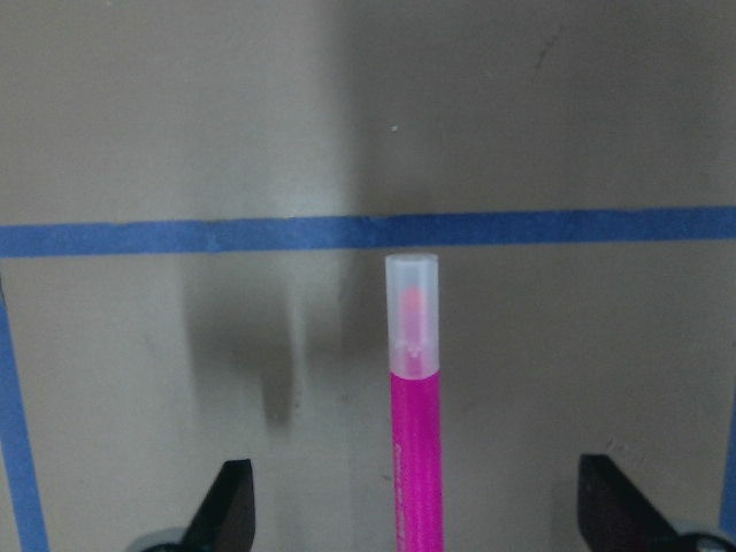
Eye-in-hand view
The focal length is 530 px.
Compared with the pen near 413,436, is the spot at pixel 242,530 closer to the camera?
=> yes
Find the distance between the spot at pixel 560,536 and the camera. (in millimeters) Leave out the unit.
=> 179
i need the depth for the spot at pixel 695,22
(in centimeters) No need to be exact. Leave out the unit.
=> 14
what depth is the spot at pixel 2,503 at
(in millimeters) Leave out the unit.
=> 182
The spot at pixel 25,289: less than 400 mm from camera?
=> yes
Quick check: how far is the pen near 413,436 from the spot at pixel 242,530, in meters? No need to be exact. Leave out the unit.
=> 0.06
